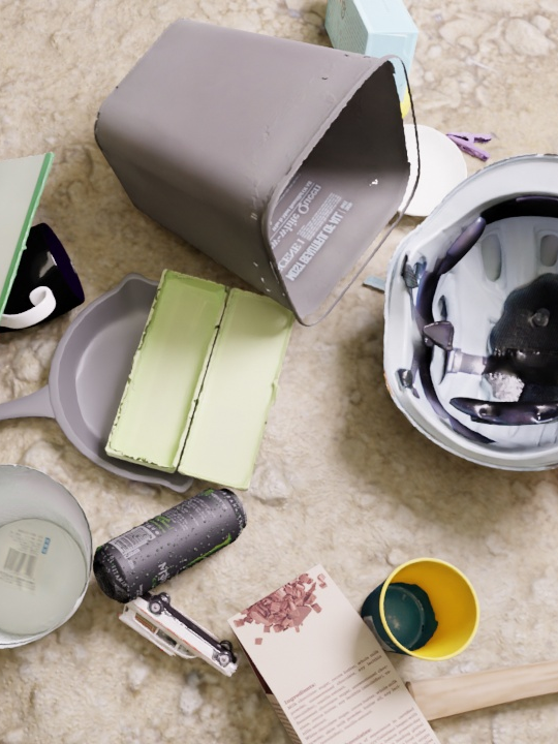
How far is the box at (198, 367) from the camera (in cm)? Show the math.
Edges: (224, 286), (170, 473)
Actual span ≈ 17.8 cm
Span in pixels = √((224 - 170)² + (473 - 286)²) = 195 px
Focal length ≈ 950 px
Distance from the camera = focal length × actual span / span in pixels = 950 × 17.8 / 195 = 86.7 cm
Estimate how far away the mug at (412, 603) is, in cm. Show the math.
Edges: (359, 611), (479, 611)
Actual span ≈ 9.9 cm
Span in pixels = 479 - 359 = 120 px
Distance from the camera = focal length × actual span / span in pixels = 950 × 9.9 / 120 = 78.4 cm
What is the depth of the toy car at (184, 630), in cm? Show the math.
Edges: (132, 599), (234, 674)
Actual span ≈ 10.8 cm
Span in pixels = √((234 - 132)² + (674 - 599)²) = 127 px
Distance from the camera = focal length × actual span / span in pixels = 950 × 10.8 / 127 = 80.8 cm
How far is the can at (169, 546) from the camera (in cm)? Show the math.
Edges: (97, 584), (242, 506)
Actual span ≈ 14.1 cm
Span in pixels = √((242 - 97)² + (584 - 506)²) = 165 px
Distance from the camera = focal length × actual span / span in pixels = 950 × 14.1 / 165 = 81.2 cm
